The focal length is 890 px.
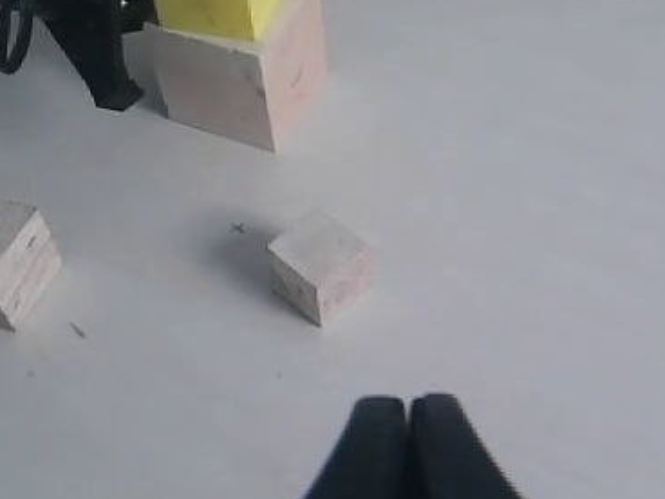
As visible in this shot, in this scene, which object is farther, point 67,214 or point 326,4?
point 326,4

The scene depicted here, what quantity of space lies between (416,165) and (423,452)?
1.538 ft

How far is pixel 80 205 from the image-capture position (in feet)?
1.832

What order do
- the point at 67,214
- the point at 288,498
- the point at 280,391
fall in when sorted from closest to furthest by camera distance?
the point at 288,498, the point at 280,391, the point at 67,214

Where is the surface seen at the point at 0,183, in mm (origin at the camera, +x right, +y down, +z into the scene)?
(-205, -42, 573)

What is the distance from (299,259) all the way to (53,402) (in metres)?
0.145

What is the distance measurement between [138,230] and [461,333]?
0.203m

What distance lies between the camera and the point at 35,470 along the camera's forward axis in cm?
45.4

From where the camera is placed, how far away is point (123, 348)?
0.493m

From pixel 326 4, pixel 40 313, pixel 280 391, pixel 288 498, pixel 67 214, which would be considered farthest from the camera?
pixel 326 4

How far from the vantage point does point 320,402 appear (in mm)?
465

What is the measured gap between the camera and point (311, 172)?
56.2 centimetres

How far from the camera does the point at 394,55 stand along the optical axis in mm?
624

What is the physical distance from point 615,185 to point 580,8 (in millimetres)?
175

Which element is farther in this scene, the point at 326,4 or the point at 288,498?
the point at 326,4

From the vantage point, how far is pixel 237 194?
55.5 centimetres

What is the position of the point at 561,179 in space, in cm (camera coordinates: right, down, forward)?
(14.2, -4.3, 54.5)

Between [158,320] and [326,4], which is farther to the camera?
[326,4]

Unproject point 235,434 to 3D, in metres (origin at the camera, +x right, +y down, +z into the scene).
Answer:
(-0.048, 0.093, 0.457)

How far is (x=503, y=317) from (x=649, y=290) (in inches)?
3.34

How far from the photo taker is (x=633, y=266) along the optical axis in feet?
1.645

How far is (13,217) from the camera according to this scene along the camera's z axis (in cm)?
48.7
